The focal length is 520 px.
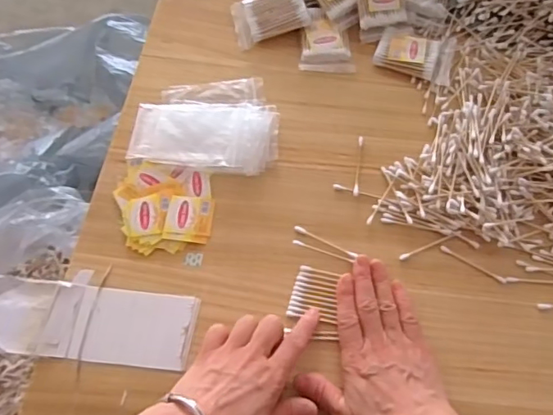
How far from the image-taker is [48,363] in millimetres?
497

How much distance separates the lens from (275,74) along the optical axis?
57.1cm

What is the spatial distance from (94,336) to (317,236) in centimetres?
21.4

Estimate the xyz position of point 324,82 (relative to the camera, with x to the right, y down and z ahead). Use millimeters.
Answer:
(53, -140, 564)

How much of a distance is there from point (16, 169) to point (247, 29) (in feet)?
1.690

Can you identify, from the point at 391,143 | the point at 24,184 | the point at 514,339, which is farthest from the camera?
the point at 24,184

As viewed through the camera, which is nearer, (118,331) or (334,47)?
(118,331)

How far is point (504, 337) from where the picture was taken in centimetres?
46.6

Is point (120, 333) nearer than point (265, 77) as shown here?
Yes

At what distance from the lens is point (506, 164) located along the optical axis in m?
0.501

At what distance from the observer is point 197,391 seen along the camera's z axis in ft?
1.371

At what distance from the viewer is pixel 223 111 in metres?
0.538

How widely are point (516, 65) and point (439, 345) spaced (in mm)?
317

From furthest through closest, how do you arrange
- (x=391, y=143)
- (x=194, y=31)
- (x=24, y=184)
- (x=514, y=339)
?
1. (x=24, y=184)
2. (x=194, y=31)
3. (x=391, y=143)
4. (x=514, y=339)

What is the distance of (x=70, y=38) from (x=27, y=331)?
2.261ft

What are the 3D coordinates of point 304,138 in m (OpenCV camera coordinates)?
(0.031, -0.074, 0.545)

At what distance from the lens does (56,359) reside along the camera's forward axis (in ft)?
1.628

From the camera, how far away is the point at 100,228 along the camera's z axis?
1.734 feet

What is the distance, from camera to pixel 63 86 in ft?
3.577

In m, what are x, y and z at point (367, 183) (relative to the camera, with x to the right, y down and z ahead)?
(0.094, -0.025, 0.523)

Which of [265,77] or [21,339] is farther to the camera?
[265,77]

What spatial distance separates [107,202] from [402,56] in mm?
344

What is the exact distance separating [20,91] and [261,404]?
0.941m
